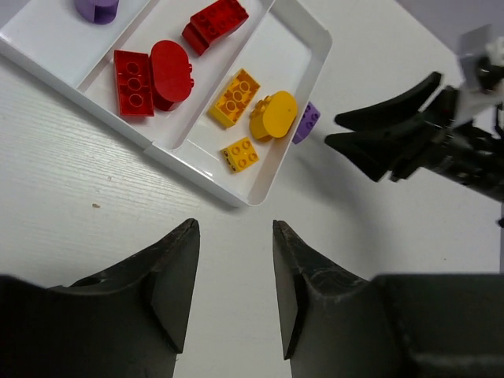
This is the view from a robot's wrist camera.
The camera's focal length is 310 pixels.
Q: Seen from the camera, does reaching the small purple lego at pixel <312, 114> from its left put the hand between the red rectangular lego at pixel <131, 66> and the small purple lego at pixel <312, 114>?
A: yes
Q: Which side of the small purple lego at pixel <312, 114> do I put my fingers on to slide it farther from the gripper, right or left, in the camera view?
A: left
Q: With pixel x increasing to the right, is the image centre's x minus the red rectangular lego at pixel <131, 66>'s x-coordinate negative or positive?
A: positive
